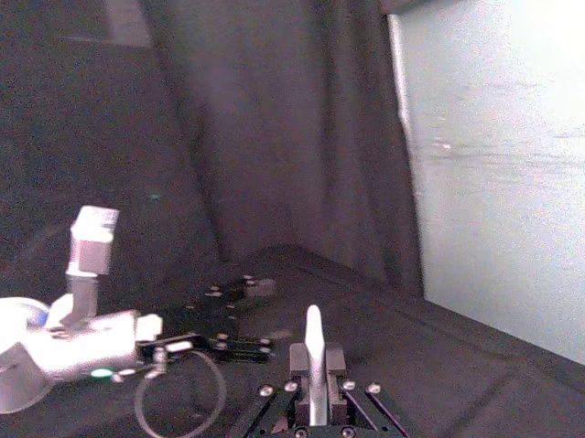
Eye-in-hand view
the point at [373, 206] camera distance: 89 centimeters
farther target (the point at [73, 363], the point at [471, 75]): the point at [471, 75]
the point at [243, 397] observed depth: 43 centimeters
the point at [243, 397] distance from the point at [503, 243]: 59 centimeters
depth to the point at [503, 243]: 73 centimeters
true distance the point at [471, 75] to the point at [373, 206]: 35 centimeters
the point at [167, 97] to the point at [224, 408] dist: 57 centimeters
